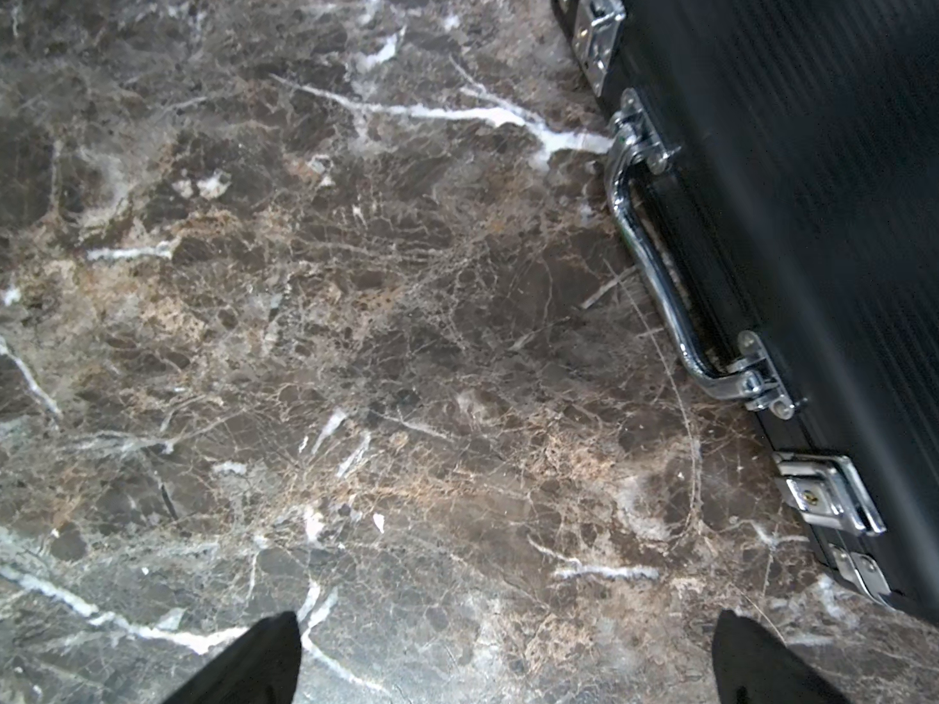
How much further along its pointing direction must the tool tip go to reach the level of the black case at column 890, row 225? ~9.2 cm
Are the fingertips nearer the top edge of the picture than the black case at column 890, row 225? no
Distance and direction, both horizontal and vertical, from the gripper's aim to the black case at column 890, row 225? 13.1 cm right, 6.8 cm up
